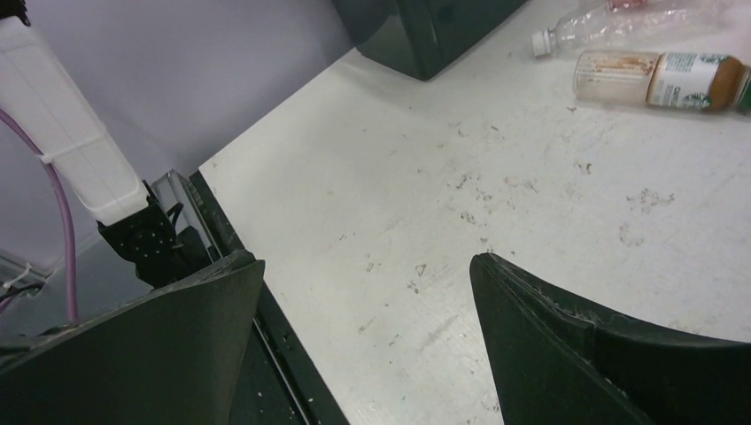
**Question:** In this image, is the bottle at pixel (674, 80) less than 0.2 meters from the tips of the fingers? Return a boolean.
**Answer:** False

